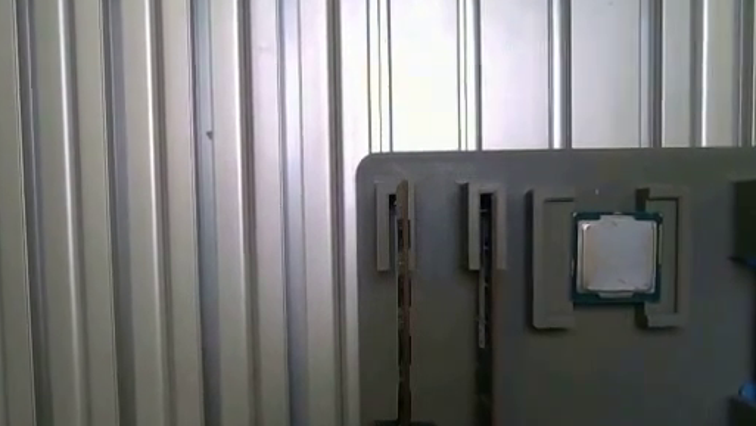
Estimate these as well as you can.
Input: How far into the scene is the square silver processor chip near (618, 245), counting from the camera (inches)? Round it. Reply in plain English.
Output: From the lens, the square silver processor chip near (618, 245) is about 9 in away.
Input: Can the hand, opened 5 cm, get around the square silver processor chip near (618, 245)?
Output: yes
